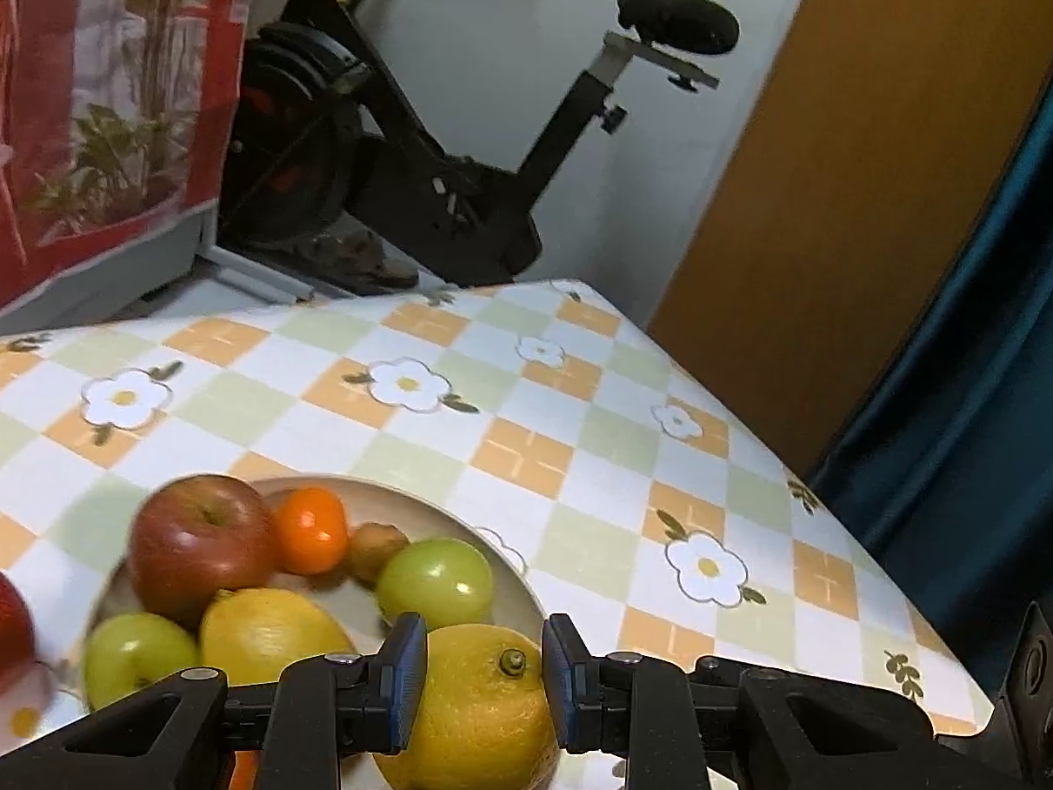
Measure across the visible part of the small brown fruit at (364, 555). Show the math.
Actual size ≈ 3.0 cm
Edges: (349, 575), (390, 524)
Size in pixels = √((390 − 349)² + (575 − 524)²) = 65 px
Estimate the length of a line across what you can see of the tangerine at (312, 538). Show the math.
Actual size ≈ 4.0 cm
Edges: (303, 486), (320, 577)
Size in pixels = √((320 − 303)² + (577 − 486)²) = 93 px
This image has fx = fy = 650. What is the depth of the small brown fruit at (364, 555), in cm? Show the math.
Distance = focal length × actual size / size in pixels = 650 × 3.0 / 65 = 30.0 cm
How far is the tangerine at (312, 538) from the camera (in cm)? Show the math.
Distance = focal length × actual size / size in pixels = 650 × 4.0 / 93 = 28.0 cm
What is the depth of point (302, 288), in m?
1.263
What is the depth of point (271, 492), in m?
0.285
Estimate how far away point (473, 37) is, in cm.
115.8
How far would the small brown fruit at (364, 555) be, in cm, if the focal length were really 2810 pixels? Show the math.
Distance = focal length × actual size / size in pixels = 2810 × 3.0 / 65 = 129.7 cm
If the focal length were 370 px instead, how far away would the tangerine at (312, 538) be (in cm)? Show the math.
Distance = focal length × actual size / size in pixels = 370 × 4.0 / 93 = 15.9 cm
